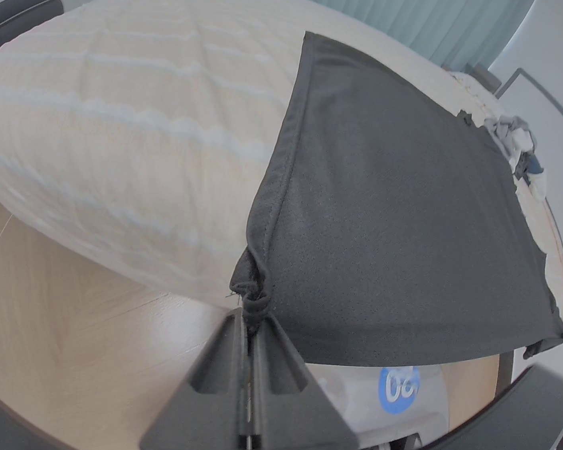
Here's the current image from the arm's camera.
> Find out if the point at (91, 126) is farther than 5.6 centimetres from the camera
Yes.
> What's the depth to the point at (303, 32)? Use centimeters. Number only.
29.7
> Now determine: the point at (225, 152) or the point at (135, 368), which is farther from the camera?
point at (135, 368)
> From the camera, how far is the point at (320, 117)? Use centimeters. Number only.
17.8
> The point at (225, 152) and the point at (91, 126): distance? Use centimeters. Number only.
10.2
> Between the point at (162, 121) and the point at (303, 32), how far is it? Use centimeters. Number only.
36.6
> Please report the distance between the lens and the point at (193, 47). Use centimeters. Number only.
16.9
